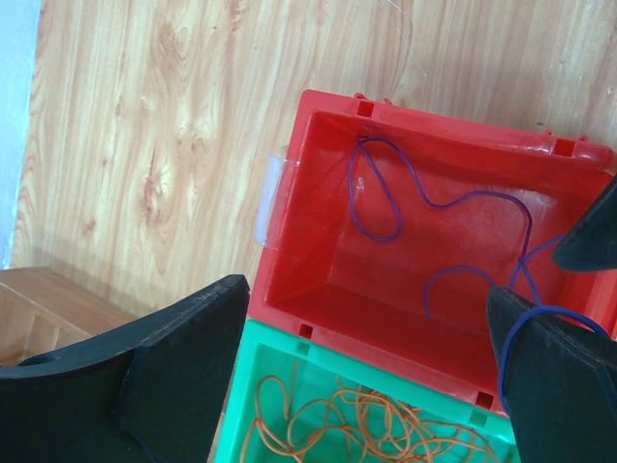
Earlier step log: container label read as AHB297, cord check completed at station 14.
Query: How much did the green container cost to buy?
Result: I can't tell its price from a photo.
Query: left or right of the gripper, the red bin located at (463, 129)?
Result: right
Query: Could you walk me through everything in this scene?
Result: Two open plastic containers, one red and one green, sit next to each other on a light surface with a wood-grain pattern. The red one holds a loose purple-blue cord that also runs up over a dark gripper finger, while the green one holds a tangle of orange cord. Dark gripper parts reach in from the edges, and part of a brown box shows at the left.
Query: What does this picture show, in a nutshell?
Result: It shows dark gripper fingers over a red container with a purple-blue cord in it, beside a green container of orange cord on a wood-patterned surface.
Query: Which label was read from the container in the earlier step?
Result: The label was read as AHB297.
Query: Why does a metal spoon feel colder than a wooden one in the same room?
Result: Metal conducts heat away from your hand faster than wood does.
